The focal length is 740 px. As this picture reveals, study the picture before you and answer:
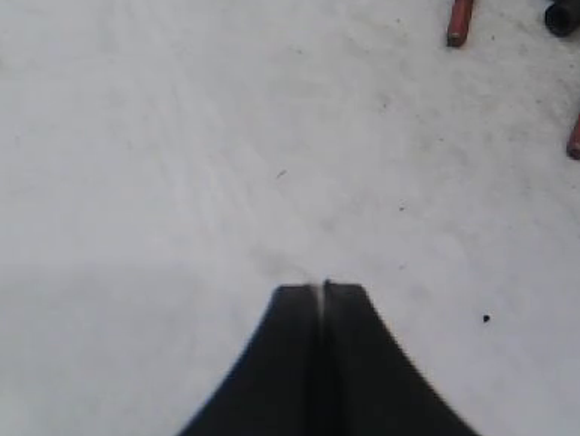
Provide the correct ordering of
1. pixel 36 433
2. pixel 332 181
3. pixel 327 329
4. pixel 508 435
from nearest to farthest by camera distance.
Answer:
pixel 327 329, pixel 36 433, pixel 508 435, pixel 332 181

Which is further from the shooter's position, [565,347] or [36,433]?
[565,347]

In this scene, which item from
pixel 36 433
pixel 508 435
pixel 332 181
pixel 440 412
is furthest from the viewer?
pixel 332 181

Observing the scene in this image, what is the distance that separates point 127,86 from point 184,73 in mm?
26

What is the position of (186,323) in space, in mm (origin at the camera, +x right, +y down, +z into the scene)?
(-36, 36, 261)

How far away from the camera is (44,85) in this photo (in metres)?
0.297

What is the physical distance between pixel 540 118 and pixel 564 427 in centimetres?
14.5

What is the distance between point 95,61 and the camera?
30.9 centimetres

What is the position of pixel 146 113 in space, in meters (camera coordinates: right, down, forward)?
(-0.059, -0.043, 0.301)

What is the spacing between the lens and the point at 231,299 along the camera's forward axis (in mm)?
269

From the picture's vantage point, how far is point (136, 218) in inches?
10.89

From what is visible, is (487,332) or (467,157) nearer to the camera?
(487,332)

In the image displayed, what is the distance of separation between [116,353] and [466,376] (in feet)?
0.404

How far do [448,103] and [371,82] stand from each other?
0.038 meters

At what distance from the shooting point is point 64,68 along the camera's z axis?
30.3 centimetres

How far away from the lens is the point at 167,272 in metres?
0.269

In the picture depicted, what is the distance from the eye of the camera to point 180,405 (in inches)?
9.73

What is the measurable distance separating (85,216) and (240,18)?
0.125 m

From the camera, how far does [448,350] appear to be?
0.278m

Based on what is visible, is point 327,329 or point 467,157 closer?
point 327,329

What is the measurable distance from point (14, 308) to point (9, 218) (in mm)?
34

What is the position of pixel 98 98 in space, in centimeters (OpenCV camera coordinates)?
(-7.8, -4.9, 29.9)

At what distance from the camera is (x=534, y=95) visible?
1.169 ft
